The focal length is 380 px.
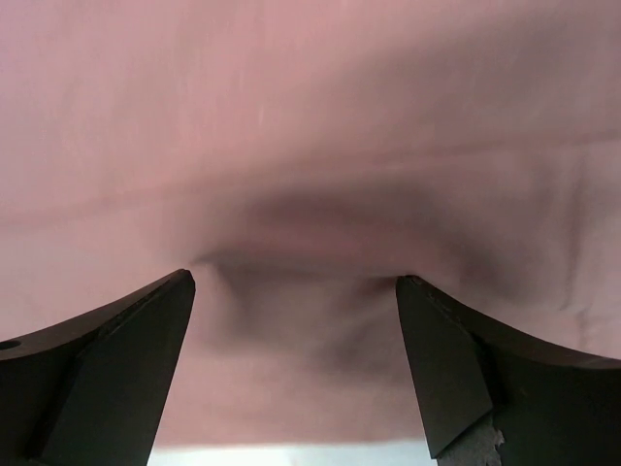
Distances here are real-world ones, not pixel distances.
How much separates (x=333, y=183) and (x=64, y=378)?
0.10 meters

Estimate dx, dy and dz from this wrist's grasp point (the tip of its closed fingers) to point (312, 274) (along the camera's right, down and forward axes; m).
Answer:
(0.007, -0.002, 0.012)

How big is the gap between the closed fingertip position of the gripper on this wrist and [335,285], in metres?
0.02

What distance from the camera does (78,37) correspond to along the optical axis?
0.464 ft

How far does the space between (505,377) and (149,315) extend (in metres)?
0.09

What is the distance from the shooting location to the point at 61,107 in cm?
15.3

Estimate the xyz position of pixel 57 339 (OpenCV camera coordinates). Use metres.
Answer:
(-0.054, 0.021, 0.079)

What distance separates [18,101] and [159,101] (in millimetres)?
64

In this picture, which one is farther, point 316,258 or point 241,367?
point 241,367

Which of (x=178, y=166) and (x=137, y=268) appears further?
(x=137, y=268)

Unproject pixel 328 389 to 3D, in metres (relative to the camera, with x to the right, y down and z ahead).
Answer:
(0.008, 0.073, 0.183)

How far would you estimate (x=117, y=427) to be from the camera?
0.09 m

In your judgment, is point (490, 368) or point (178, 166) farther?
point (178, 166)

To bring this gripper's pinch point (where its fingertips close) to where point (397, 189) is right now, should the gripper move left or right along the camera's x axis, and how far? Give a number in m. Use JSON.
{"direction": "right", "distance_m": 0.039}

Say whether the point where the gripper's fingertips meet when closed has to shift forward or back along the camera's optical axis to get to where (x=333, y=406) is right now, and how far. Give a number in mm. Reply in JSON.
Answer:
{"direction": "forward", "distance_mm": 37}

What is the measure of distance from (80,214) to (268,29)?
0.12m

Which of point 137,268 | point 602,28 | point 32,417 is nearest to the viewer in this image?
point 32,417

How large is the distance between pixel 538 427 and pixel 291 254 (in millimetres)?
111

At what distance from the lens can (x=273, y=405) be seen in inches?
7.60

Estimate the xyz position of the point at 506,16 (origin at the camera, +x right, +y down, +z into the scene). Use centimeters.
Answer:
(6.0, -6.8, 11.5)

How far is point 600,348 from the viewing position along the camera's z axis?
150 millimetres

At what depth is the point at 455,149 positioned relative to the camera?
0.13m

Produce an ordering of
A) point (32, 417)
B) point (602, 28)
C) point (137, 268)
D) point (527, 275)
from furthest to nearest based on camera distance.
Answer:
point (137, 268)
point (527, 275)
point (602, 28)
point (32, 417)

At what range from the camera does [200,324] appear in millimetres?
181

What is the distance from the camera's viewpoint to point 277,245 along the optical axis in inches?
6.27

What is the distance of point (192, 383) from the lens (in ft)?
0.65

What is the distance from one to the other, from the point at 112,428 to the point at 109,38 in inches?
5.22
